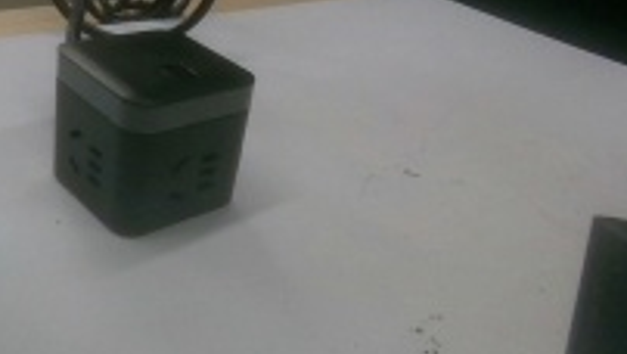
1. 30 centimetres — is the spot at (x=166, y=138) closer than that to the camera? Answer yes or no.
Yes.
2. Work out whether the spot at (x=169, y=352) or the spot at (x=66, y=159) is the more distant one.
The spot at (x=66, y=159).
3. Give the pixel coordinates of the power cube.
(x=156, y=131)
